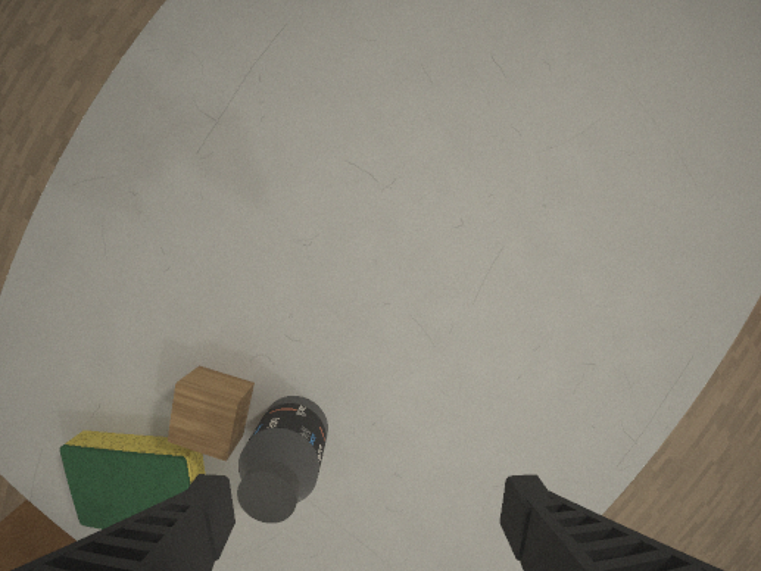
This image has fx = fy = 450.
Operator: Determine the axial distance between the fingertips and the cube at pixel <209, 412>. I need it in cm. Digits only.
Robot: 14.4
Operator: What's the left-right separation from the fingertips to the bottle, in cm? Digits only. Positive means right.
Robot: -4.3
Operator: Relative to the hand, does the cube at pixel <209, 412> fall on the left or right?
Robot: left
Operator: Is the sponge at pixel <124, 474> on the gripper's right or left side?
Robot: left
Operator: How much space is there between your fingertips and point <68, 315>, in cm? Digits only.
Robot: 28.9
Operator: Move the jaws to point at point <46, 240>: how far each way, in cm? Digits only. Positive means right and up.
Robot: (-23.9, 8.3)
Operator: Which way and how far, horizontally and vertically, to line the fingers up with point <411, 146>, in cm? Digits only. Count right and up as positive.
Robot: (2.7, 12.8)
